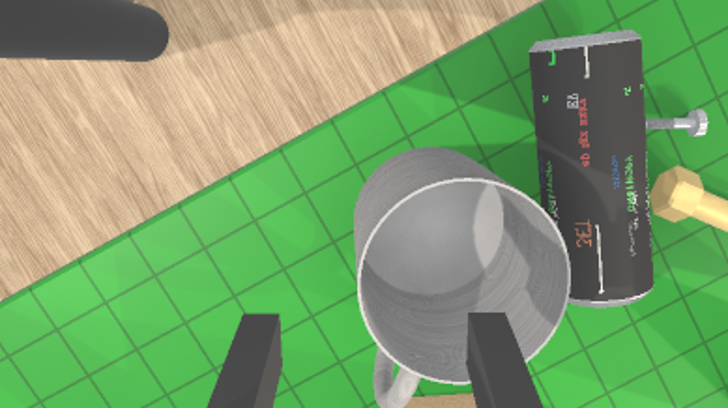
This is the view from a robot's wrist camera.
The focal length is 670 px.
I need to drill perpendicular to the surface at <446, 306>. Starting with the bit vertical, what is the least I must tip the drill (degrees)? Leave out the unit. 90
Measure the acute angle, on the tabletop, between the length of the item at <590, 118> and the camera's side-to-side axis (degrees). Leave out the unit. 83
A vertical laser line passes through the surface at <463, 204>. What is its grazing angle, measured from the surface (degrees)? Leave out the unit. 90
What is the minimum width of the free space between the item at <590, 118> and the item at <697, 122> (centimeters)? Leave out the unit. 1.4
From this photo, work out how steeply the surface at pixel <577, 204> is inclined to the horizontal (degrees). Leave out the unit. 37
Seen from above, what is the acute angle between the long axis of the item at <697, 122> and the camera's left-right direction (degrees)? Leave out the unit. 1
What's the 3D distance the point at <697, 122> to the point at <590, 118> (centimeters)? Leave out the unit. 8.4
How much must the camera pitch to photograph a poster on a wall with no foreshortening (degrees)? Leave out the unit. 78
